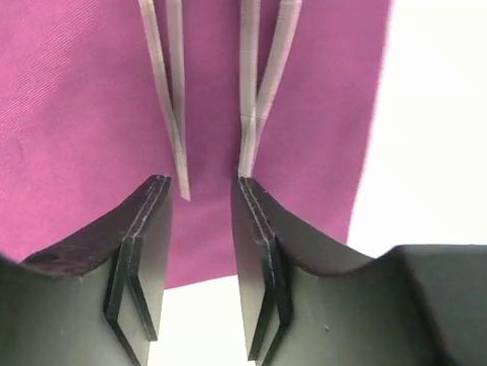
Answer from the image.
jaw tip to the cloth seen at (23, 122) distance (m)	0.065
fingertip-to-thin curved metal instrument seen at (255, 107) lateral offset (m; positive means right)	0.023
approach-axis distance from the jaw tips to the thin curved metal instrument seen at (255, 107) (m)	0.023
